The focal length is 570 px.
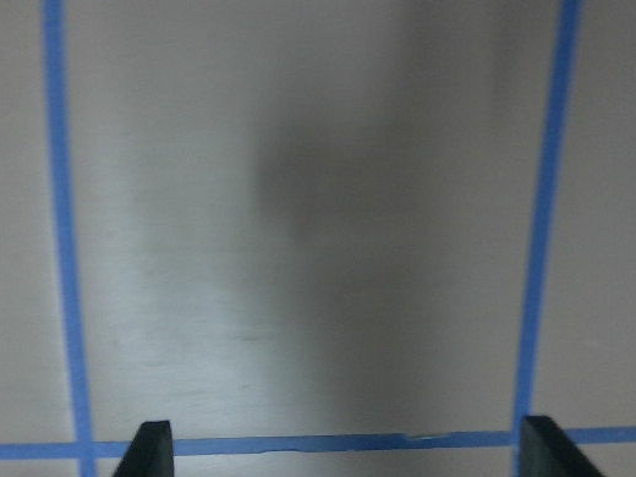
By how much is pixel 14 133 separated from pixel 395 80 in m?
0.187

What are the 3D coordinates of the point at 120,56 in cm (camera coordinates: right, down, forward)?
(-9.4, -8.6, 26.5)

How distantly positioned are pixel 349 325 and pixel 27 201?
0.577 ft

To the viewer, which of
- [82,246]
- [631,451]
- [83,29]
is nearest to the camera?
[83,29]

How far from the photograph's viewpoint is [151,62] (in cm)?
26.6

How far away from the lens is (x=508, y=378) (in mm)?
312

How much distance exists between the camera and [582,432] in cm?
32.1

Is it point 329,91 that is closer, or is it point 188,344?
point 329,91

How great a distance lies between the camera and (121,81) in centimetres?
26.7

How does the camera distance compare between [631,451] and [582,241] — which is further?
[631,451]

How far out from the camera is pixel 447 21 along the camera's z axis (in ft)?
0.875

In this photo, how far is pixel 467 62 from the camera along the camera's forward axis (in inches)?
10.69

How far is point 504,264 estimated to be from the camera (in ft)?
0.972

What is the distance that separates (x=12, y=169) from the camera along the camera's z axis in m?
0.275

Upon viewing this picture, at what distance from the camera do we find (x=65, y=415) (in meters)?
0.307

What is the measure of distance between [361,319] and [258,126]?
0.113m

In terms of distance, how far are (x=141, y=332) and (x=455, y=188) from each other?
0.179m

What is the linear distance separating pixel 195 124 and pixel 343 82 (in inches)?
2.93

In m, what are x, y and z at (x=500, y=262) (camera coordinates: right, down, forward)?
(0.094, 0.012, 0.296)

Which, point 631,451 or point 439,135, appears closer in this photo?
point 439,135

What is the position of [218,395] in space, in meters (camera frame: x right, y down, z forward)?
(-0.054, 0.085, 0.308)

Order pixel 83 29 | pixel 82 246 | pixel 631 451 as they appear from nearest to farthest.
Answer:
1. pixel 83 29
2. pixel 82 246
3. pixel 631 451

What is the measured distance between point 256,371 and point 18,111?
17.7 cm
